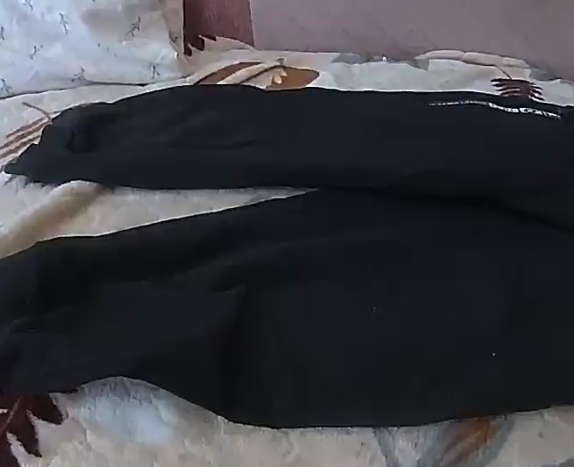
Query: Let me know the depth of the point at x=91, y=344. In m, please. Tell me briefly.
Result: Approximately 0.230 m.
Query: For this image, determine the depth of the point at x=394, y=315. In m, please. Answer in a sentence.
Result: I'd estimate 0.276 m.
Query: Where along the depth axis is the point at x=278, y=160, counting from the camera? In m, please. Tell me briefly.
Result: Approximately 0.376 m.
Query: how far away is the point at x=123, y=324 from the camera in this shot
In m, please. Answer in a sentence.
Result: Its depth is about 0.252 m.
